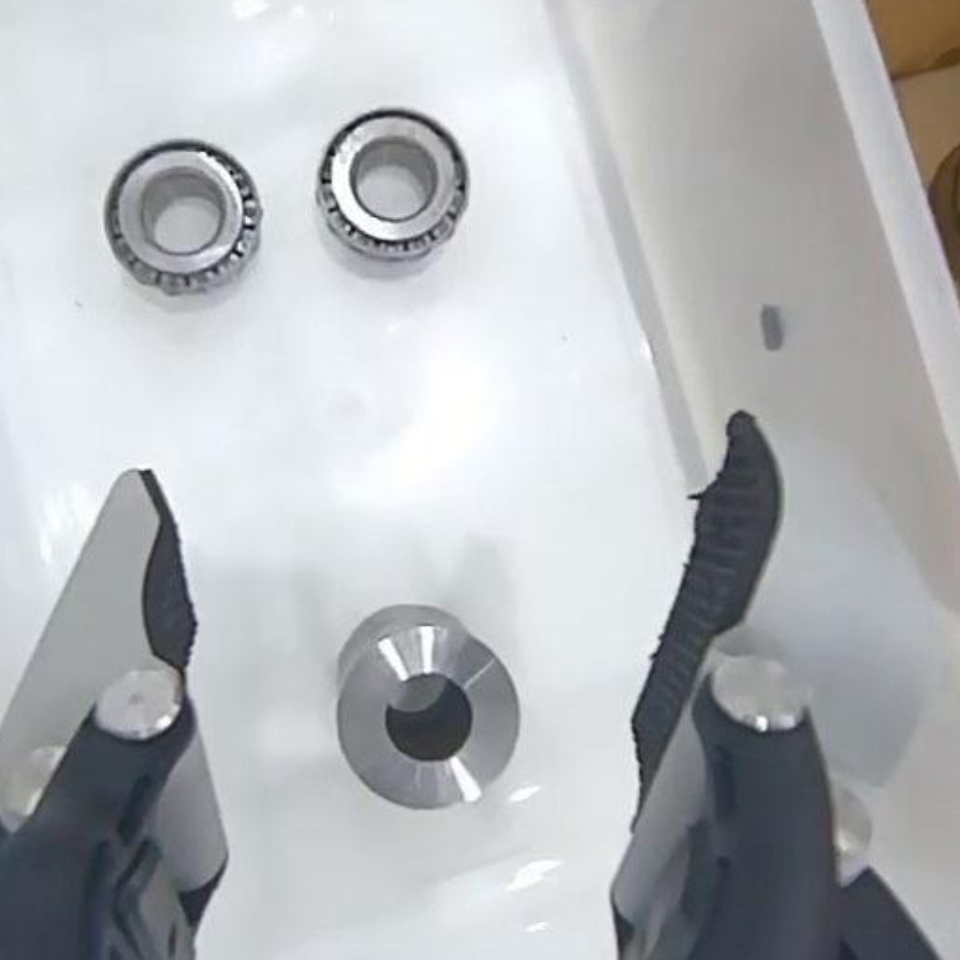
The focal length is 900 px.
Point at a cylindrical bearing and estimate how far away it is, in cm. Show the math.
Location: (186, 214)
Edge pixels: (105, 218), (261, 218)
Size in the image = 261 - 105 = 156 px
Actual size ≈ 3.7 cm
Distance = focal length * actual size / size in the image = 900 * 3.7 / 156 = 21.3 cm
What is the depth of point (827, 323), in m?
0.169
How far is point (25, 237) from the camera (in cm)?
23.1
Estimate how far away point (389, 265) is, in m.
0.235
